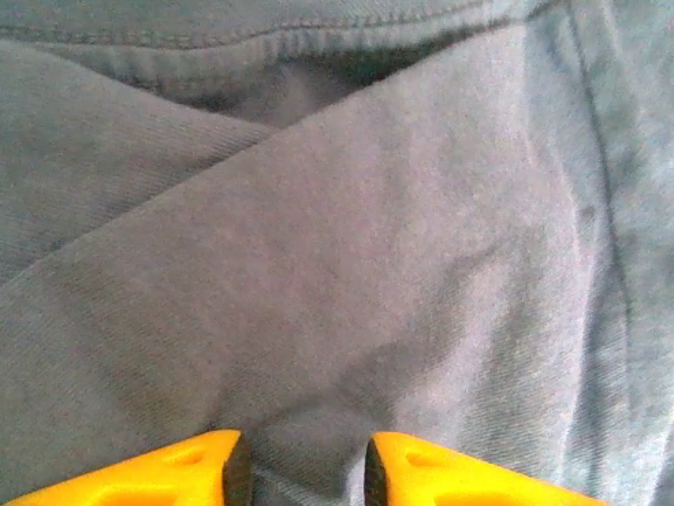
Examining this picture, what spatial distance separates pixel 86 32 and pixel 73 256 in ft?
0.138

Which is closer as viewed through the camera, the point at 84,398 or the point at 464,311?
the point at 84,398

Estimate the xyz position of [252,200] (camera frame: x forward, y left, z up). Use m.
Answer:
(0.103, 0.016, 0.010)

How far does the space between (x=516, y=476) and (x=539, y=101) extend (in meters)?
0.115

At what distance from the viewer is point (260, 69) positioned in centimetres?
11.6

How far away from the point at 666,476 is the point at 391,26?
0.149 m

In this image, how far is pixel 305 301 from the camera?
10.5cm

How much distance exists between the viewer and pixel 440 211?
0.418 ft

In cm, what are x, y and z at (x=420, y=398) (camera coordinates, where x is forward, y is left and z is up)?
(11.0, -1.7, -2.9)

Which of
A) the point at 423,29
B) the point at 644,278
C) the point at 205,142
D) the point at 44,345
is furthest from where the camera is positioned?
the point at 644,278

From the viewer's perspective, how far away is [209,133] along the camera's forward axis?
0.104 metres

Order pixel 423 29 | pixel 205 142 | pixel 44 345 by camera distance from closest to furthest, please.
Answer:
pixel 44 345, pixel 205 142, pixel 423 29

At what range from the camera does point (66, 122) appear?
8.9cm

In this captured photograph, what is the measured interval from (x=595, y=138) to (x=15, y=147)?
152 mm

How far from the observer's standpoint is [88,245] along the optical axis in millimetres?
87

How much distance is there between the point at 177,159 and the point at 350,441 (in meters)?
0.061

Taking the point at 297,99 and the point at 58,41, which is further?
the point at 297,99

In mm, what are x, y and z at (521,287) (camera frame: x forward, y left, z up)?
(133, -44, -8)

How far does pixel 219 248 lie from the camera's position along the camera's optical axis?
9.7 centimetres

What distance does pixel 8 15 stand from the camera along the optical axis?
8.7cm

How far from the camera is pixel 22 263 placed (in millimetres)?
83

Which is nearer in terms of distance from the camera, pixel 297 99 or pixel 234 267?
pixel 234 267
